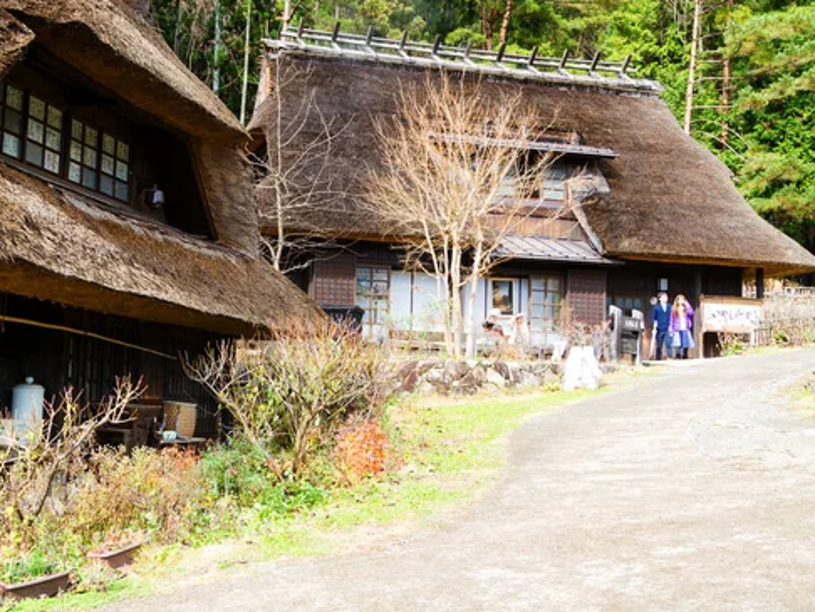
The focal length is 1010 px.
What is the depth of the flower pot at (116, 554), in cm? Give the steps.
Opposite edges: (90, 558), (142, 545)
Real size ~ 39.5 cm
Size in the image = sqrt((142 - 90)**2 + (558 - 545)**2) = 54 px
Depth = focal length * real size / size in the image = 1010 * 39.5 / 54 = 738.8 cm
